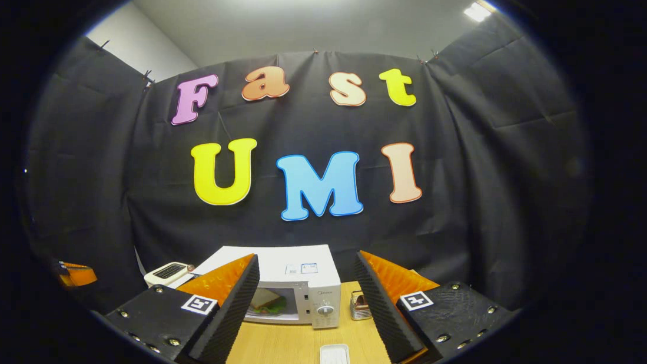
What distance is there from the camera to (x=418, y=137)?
83.9cm

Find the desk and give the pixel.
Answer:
(279,356)

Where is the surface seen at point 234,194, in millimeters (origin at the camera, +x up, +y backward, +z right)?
(-60, -694, -356)

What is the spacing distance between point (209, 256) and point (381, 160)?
92.1cm

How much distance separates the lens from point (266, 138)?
2.409 feet

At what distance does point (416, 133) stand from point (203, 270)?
1087 millimetres

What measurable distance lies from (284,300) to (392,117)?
99.2cm

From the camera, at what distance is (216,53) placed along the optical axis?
1.443 metres

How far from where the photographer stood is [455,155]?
0.791 meters

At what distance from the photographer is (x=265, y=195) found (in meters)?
0.730

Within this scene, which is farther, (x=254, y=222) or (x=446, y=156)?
(x=446, y=156)

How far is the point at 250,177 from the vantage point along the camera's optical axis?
71.2 cm

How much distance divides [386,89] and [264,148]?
2.356ft

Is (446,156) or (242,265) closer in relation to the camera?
(242,265)

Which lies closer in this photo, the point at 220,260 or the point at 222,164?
the point at 220,260

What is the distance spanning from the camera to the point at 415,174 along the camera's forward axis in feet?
2.699

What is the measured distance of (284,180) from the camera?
0.754 metres

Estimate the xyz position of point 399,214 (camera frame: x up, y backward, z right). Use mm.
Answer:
(-166, -796, 348)
